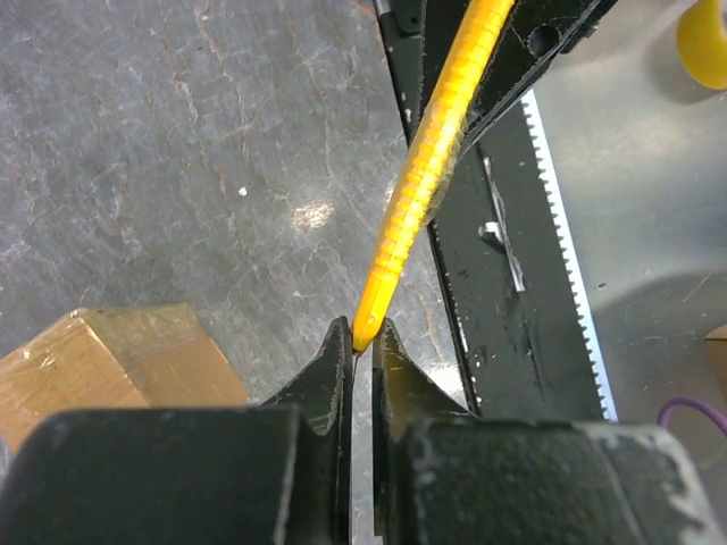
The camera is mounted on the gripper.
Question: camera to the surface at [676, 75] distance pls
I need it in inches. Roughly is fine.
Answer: about 18 inches

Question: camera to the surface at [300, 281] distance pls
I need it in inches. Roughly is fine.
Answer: about 15 inches

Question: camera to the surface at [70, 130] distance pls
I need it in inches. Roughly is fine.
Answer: about 14 inches

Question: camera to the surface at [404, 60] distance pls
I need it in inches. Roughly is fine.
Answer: about 16 inches

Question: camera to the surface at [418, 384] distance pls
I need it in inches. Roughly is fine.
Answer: about 4 inches

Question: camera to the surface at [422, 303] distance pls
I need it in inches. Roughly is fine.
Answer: about 16 inches

